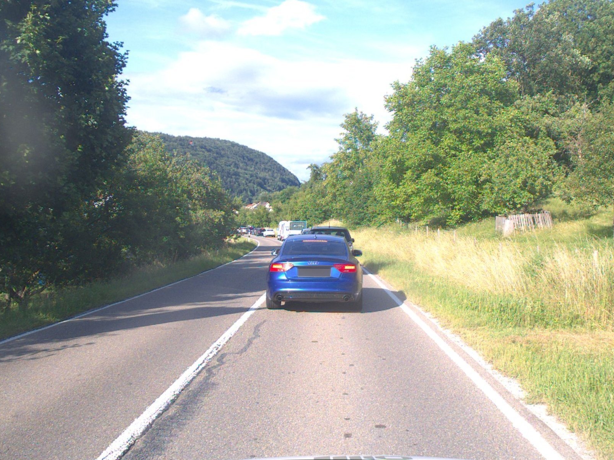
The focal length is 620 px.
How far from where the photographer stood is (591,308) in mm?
10527

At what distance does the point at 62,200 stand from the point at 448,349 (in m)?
7.91

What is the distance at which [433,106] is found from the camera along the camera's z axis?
41.3 metres

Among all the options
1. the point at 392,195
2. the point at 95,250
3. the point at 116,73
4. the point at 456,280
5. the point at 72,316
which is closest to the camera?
the point at 72,316

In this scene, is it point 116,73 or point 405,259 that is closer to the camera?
point 116,73

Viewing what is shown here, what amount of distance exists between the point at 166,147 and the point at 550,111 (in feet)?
98.0

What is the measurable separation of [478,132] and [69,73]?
34871mm

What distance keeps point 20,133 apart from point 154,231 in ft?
27.9

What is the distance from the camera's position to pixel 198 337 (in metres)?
8.58

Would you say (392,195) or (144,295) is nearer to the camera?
(144,295)

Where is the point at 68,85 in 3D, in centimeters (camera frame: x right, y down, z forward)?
(-529, -308, 1398)

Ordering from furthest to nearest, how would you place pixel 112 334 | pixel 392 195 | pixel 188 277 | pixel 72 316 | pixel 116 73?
pixel 392 195, pixel 188 277, pixel 116 73, pixel 72 316, pixel 112 334

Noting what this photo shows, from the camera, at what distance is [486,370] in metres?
6.78

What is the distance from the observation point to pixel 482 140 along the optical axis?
39043mm

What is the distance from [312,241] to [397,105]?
29.9 meters

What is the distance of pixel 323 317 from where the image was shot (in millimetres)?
10629

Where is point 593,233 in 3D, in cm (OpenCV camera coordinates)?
(1201, 14, 2557)

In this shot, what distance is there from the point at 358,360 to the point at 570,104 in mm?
56434

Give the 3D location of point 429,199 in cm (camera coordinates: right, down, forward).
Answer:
(772, -185, 3859)

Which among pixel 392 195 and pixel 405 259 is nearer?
pixel 405 259

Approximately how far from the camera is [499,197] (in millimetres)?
32292

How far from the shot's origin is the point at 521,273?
43.5 ft

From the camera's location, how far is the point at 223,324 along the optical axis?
9923 mm
